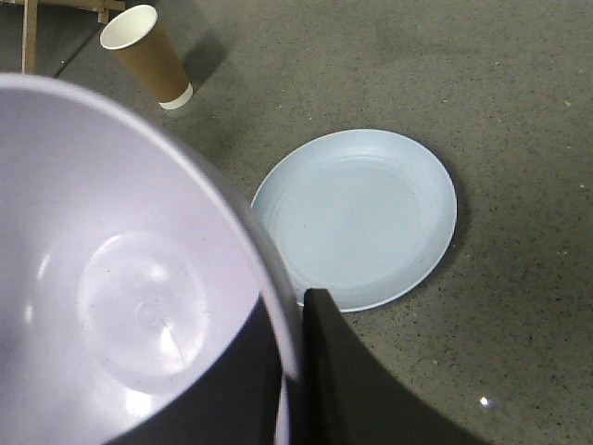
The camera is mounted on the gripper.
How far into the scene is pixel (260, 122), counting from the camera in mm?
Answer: 646 millimetres
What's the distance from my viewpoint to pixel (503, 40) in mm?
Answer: 592 millimetres
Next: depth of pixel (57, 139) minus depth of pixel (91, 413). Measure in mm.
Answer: -25 millimetres
